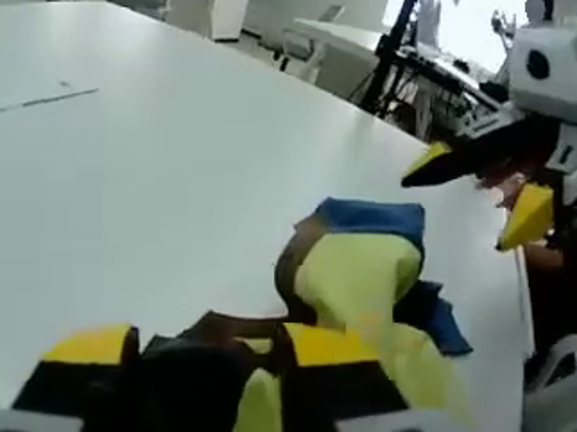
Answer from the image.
**How far does point (292, 296) lie from the point of view of this shot? Reply in plain English.**
Point (292, 296) appears at a camera distance of 7.3 inches.

**Point (337, 156) is less than 9 inches from camera, true? Answer yes or no.**
no

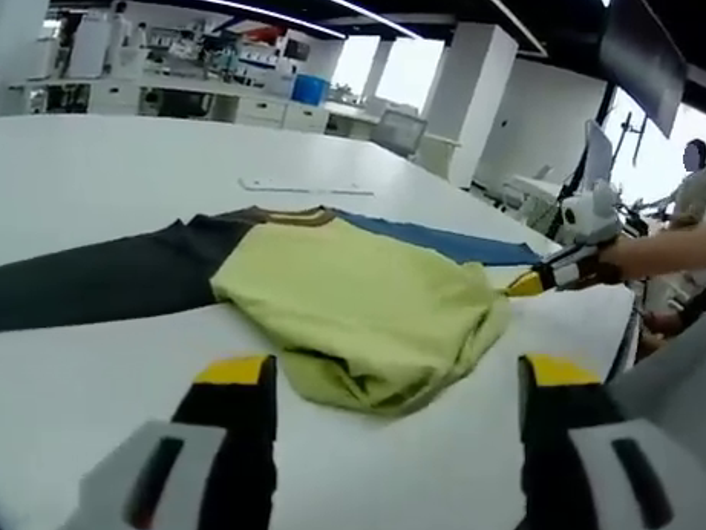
**How far does point (328, 294) lie from the point of view of this shot? Reply in plain English.**
Point (328, 294) appears at a camera distance of 13.2 inches.

**Point (501, 72) is less than 95 inches from camera, true? Answer yes or no.**
no

